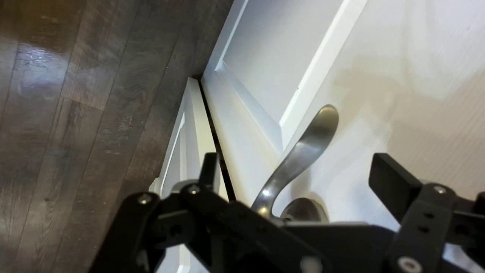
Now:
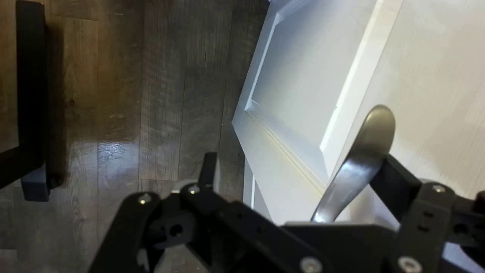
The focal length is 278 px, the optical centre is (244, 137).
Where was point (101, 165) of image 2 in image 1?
[18, 68]
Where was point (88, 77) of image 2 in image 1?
out of view
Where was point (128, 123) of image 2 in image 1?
[62, 31]
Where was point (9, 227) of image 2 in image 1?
out of view
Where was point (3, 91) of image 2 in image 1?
out of view
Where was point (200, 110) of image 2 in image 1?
[147, 44]
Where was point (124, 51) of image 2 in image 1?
out of view
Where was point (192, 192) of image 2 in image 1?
on the gripper
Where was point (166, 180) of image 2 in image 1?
[92, 107]
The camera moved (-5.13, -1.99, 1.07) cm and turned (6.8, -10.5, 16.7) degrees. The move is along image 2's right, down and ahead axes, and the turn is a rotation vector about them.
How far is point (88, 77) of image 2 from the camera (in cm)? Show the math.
Match in image 1: out of view, so can't triangulate
Depth by eye ≈ 100.2 cm
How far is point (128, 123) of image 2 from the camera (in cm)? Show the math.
Match in image 1: (62, 31)
Lens distortion: small
With the camera's turn undone = (62, 31) rotated by (-6.8, 10.5, -16.7) degrees = (116, 118)
Parallax in x = 116 - 128 = -12 px
Pixels from centre = 116 - 244 = -128 px
Depth = (focal length · move right - pixels from centre · move ahead) / parallax = (278 · (-5.13) - (-128) · 1.07) / (-12) = (-1426.14 - (-136.96)) / (-12) = -1289.18 / (-12) = 107.4 cm
